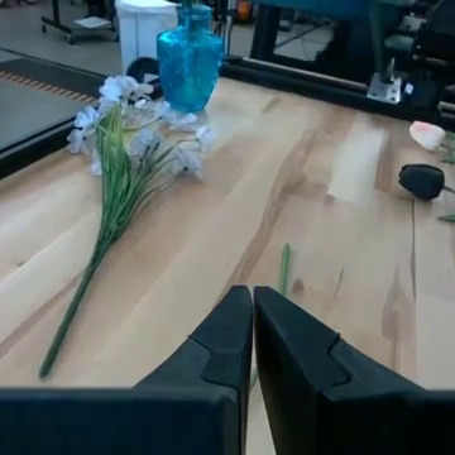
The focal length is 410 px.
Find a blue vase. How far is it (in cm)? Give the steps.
Pixel: (188, 44)
Endpoints: (158, 58), (221, 58)
Size in pixels = 221 - 158 = 63 px
Actual size: about 8.3 cm
Depth = focal length * actual size / size in pixels = 410 * 8.3 / 63 = 54.0 cm
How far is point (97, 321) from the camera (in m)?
0.250
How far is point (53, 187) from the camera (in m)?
0.366
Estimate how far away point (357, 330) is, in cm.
27.1
